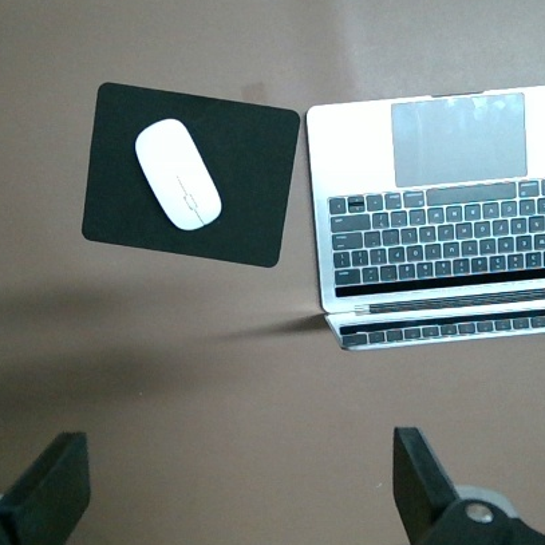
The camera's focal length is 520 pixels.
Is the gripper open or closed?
The gripper is open.
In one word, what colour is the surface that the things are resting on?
Brown
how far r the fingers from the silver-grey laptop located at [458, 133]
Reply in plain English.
Approximately 0.439 meters.
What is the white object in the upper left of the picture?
A computer mouse
